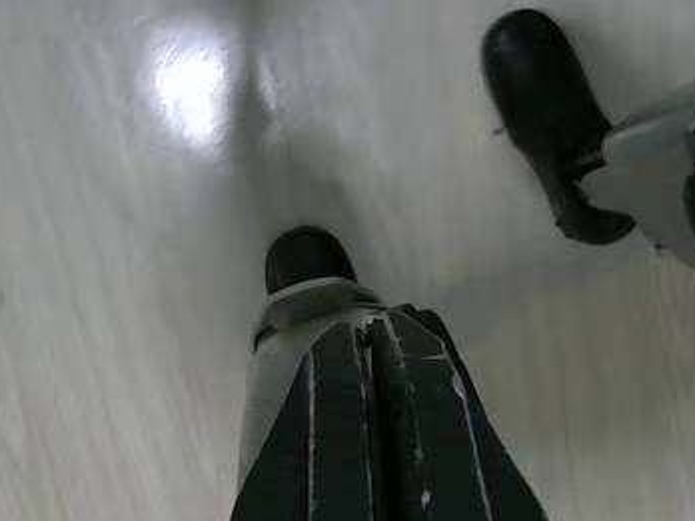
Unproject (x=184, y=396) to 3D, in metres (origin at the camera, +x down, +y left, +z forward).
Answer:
(0.111, 0.135, 0.677)

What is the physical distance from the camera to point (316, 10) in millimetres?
610

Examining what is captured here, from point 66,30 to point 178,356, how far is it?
0.875 ft

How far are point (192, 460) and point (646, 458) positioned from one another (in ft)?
1.30

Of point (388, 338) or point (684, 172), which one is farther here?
point (684, 172)

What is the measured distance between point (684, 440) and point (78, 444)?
20.48 inches

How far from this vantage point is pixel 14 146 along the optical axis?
23.78 inches

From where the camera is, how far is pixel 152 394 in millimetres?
672

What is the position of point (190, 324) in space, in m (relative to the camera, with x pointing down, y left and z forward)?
(0.051, 0.127, 0.660)

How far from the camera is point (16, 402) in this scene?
0.65m

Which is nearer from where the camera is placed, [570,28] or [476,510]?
[476,510]

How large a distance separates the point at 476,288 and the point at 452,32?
0.20 m

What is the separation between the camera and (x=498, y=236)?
0.67 m

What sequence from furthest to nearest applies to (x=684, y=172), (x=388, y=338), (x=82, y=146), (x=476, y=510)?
(x=82, y=146)
(x=684, y=172)
(x=388, y=338)
(x=476, y=510)

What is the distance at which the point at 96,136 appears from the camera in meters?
0.61

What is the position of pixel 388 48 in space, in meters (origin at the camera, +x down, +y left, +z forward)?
(-0.162, -0.030, 0.622)

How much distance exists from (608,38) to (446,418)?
616 mm

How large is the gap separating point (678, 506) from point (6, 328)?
0.60 metres

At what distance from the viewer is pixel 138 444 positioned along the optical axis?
681mm

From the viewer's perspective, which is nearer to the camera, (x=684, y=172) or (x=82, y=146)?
(x=684, y=172)

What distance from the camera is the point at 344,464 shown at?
0.08 m

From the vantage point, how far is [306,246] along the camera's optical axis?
0.61 m

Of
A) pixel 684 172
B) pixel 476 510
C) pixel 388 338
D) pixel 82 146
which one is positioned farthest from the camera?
pixel 82 146
